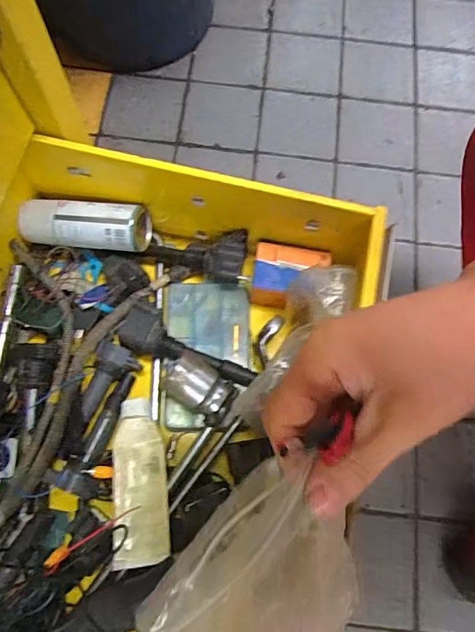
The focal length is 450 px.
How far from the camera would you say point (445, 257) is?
86.5 centimetres

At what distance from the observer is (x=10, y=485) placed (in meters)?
0.452

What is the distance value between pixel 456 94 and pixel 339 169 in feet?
1.032

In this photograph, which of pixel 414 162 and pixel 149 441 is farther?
pixel 414 162

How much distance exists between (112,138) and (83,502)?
68.8 centimetres

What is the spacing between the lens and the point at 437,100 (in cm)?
94.4

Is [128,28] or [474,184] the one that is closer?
[474,184]

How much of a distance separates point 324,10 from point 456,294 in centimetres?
104.8

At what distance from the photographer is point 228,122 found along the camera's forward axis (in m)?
0.917

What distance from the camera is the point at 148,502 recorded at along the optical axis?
45.6 centimetres

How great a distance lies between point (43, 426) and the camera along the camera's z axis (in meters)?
0.474

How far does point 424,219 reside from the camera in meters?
0.874

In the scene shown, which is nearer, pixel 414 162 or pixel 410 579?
pixel 410 579

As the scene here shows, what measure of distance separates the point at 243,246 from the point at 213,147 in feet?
1.487

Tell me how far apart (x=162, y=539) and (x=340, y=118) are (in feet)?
2.772

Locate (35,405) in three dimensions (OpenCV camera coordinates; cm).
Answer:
(-21.4, 9.5, 47.8)

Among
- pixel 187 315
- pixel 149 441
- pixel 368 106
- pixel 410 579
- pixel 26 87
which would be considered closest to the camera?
pixel 26 87

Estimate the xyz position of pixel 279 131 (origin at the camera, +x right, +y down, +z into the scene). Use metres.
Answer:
(0.085, -0.377, 0.919)

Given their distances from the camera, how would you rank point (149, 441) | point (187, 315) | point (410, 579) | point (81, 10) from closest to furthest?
1. point (149, 441)
2. point (187, 315)
3. point (410, 579)
4. point (81, 10)

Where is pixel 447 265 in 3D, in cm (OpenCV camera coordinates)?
(40.6, -9.7, 87.1)

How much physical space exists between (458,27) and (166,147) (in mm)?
712

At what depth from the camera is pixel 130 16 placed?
0.845 m

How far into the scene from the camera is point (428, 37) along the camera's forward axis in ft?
3.268
